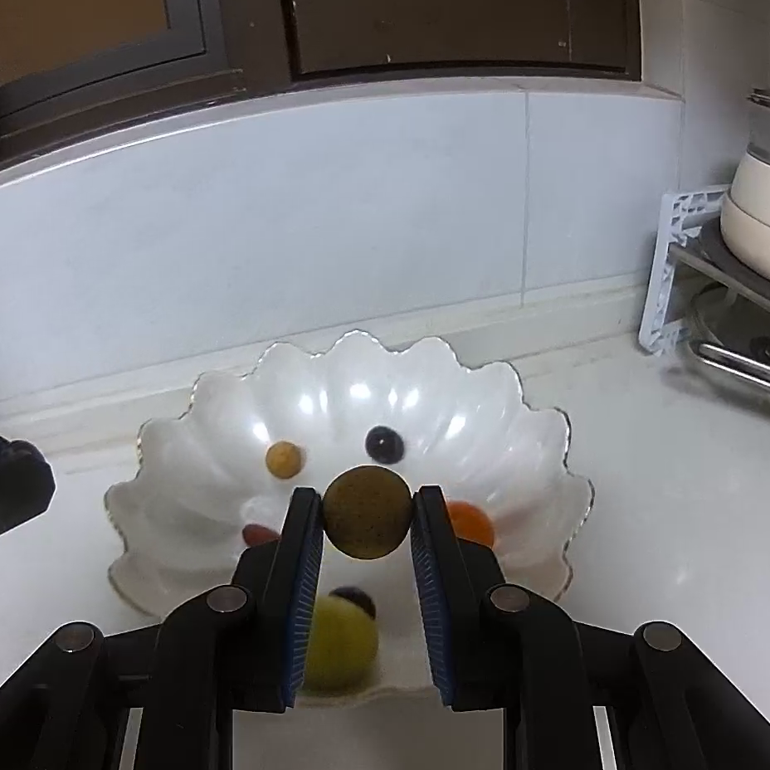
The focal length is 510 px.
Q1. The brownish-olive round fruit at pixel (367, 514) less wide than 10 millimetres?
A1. Nope.

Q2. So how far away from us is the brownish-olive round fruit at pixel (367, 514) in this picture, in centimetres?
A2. Approximately 11.2 centimetres.

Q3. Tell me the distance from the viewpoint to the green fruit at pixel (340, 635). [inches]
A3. Approximately 8.3 inches.

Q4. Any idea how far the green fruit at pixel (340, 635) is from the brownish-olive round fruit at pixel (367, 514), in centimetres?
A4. Approximately 13.5 centimetres.

